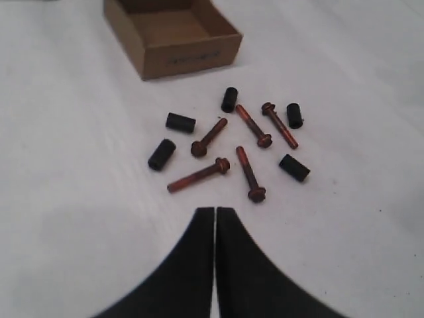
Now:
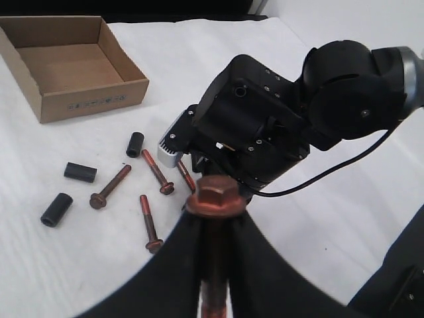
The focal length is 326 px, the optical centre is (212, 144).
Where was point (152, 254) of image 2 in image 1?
[254, 203]
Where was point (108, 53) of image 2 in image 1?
[199, 15]
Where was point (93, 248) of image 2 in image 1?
[196, 192]
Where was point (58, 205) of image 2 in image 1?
[163, 150]
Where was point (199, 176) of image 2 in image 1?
[296, 132]
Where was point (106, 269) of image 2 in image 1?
hidden
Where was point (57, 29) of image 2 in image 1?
out of view
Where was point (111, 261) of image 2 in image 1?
[214, 206]
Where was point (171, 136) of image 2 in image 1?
moved
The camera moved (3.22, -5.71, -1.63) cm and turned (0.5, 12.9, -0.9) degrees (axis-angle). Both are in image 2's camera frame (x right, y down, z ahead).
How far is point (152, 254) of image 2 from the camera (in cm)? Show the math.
Same point in image 1: (254, 203)
Lens distortion: small
Corrected for the turn = (254, 203) rotated by (-0.5, -12.9, 0.9) degrees = (179, 206)
Disparity in y = 206 − 254 = -48 px
Pixels from centre = 206 − 144 = 62 px
Depth = (focal length × move down − pixels from centre × move ahead) / disparity = (326 × (-5.71) − 62 × (-1.63)) / (-48) = (-1861.46 − (-101.06)) / (-48) = -1760.4 / (-48) = 36.7 cm
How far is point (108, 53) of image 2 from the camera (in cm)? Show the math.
Same point in image 1: (199, 15)
Lens distortion: small
Corrected for the turn = (199, 15) rotated by (-0.5, -12.9, 0.9) degrees = (126, 13)
Disparity in y = 13 − 53 = -40 px
Pixels from centre = 13 − 144 = -131 px
Depth = (focal length × move down − pixels from centre × move ahead) / disparity = (326 × (-5.71) − (-131) × (-1.63)) / (-40) = (-1861.46 − 213.53) / (-40) = -2074.99 / (-40) = 51.9 cm
